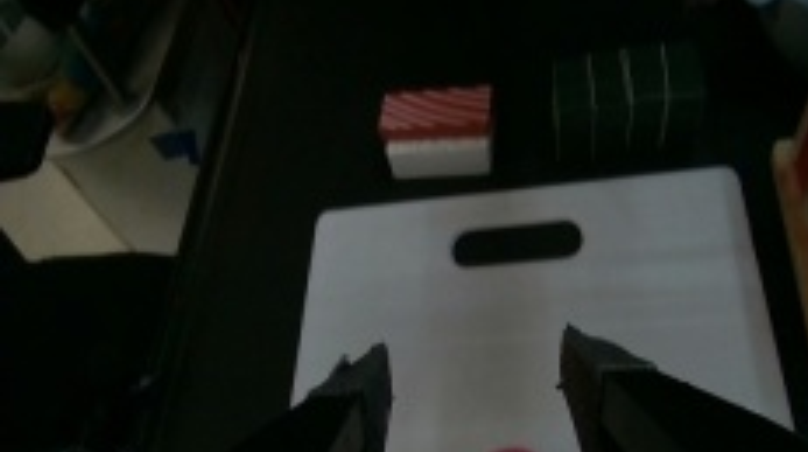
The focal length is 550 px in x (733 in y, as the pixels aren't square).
Should the operator aim the camera further left or right to push the toy sushi roll at pixel (631,92) out of the frame sooner? -> left
Is a leftward sweep from the image centre the one that risks meeting the toy sushi roll at pixel (631,92)? -> no
